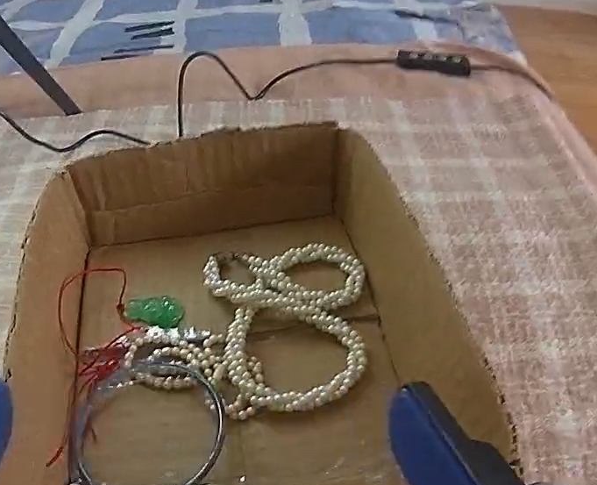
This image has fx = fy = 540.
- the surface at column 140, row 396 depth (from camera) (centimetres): 23.7
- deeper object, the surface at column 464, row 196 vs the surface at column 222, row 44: surface at column 222, row 44
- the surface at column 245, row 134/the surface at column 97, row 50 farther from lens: surface at column 97, row 50
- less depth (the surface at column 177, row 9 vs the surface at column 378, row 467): surface at column 378, row 467
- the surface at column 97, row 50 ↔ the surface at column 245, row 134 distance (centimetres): 38.1
